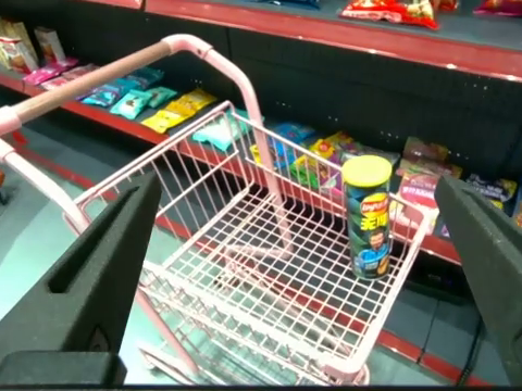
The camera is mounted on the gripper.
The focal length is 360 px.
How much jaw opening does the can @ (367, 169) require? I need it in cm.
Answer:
6 cm.
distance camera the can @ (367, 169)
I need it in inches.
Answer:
19 in.
